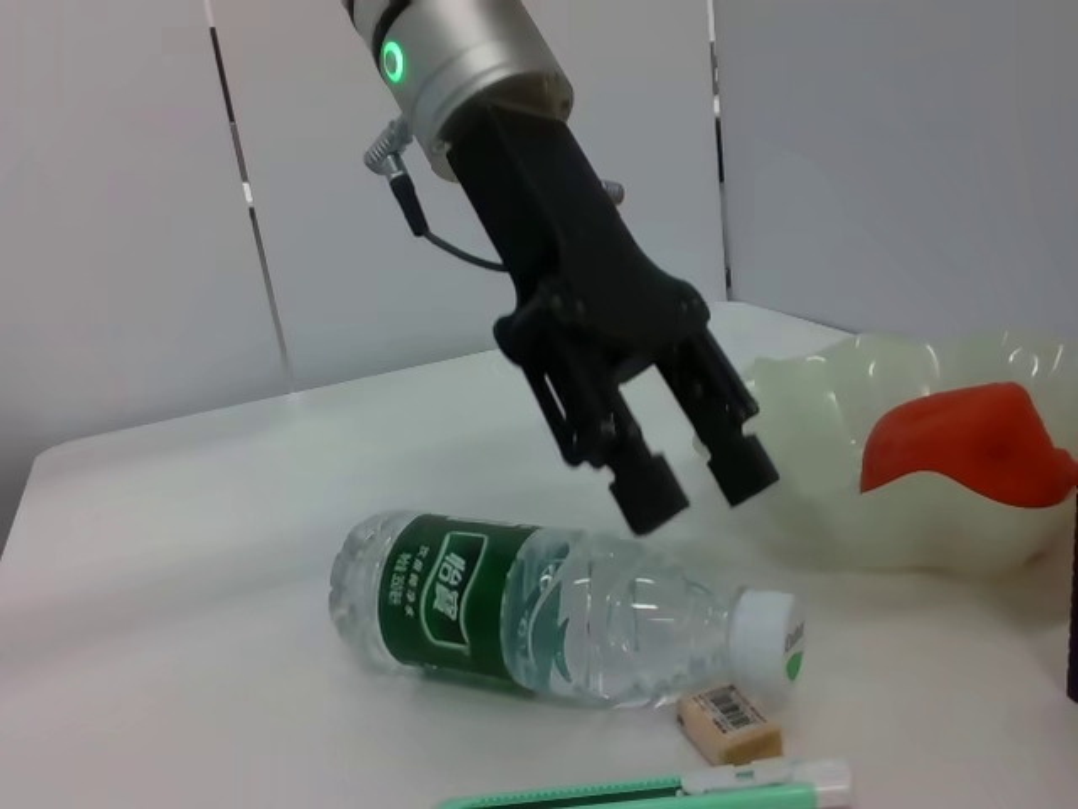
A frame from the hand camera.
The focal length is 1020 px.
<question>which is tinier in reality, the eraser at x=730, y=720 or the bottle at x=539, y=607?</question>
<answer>eraser</answer>
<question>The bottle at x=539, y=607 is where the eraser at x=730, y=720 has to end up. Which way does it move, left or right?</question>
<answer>left</answer>
